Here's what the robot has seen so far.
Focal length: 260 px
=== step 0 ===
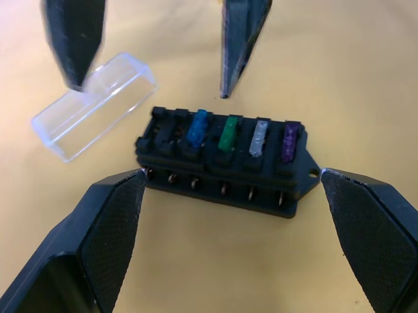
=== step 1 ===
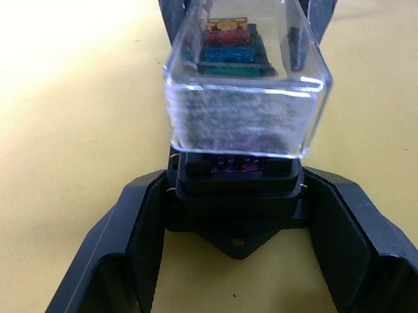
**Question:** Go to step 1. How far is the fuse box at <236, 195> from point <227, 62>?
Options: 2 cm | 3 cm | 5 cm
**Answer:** 5 cm

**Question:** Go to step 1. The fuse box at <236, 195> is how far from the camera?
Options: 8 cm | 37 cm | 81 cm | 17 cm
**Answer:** 8 cm

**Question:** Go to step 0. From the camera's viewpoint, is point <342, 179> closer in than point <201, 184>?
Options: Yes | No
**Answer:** Yes

